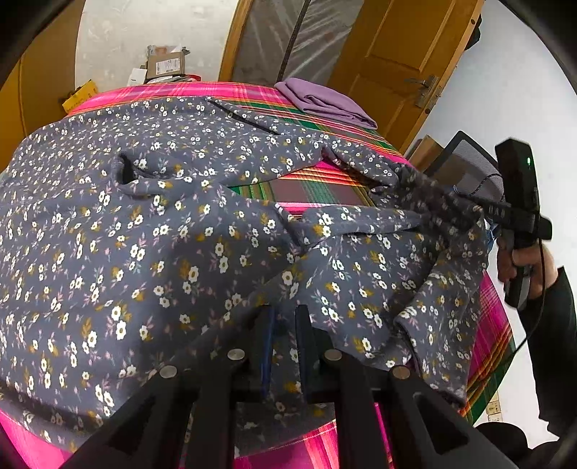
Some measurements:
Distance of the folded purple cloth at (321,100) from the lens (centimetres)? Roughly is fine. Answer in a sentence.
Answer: The folded purple cloth at (321,100) has a depth from the camera of 41 cm.
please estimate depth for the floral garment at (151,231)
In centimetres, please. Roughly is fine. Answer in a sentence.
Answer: The camera sees the floral garment at (151,231) at a depth of 13 cm.
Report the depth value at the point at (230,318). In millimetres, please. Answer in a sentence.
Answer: In camera coordinates, the point at (230,318) has a depth of 108 mm.
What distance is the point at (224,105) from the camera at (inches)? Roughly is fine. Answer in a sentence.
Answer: In this image, the depth of the point at (224,105) is roughly 10 in.
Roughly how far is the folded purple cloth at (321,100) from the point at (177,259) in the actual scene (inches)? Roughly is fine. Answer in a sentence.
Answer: A string stretched from the folded purple cloth at (321,100) to the point at (177,259) would measure 19 in.
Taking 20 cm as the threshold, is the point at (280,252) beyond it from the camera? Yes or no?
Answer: no
